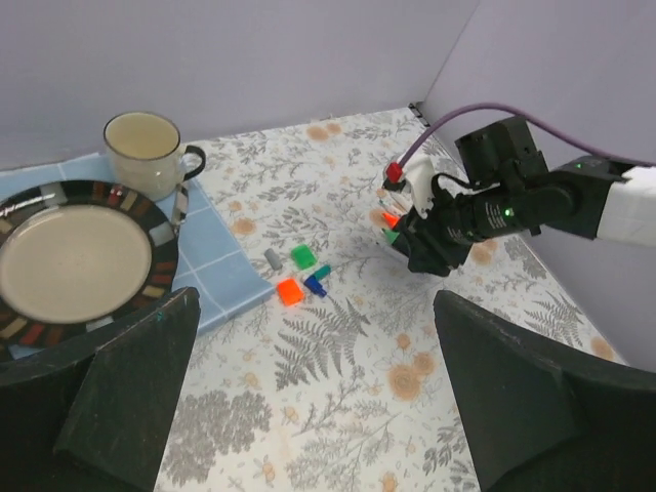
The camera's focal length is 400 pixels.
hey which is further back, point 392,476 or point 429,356 point 429,356
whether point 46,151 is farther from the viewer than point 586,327 nope
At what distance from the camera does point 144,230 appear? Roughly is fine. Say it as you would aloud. five hundred four millimetres
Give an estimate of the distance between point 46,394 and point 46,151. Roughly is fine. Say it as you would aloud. five hundred eighty-six millimetres
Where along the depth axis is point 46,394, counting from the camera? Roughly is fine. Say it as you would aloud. sixty-seven millimetres
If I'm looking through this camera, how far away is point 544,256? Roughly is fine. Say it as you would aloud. seven hundred twenty-two millimetres
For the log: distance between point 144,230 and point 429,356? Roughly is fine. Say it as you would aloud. four hundred eight millimetres
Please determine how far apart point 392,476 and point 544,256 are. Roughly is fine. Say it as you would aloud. four hundred ninety-one millimetres
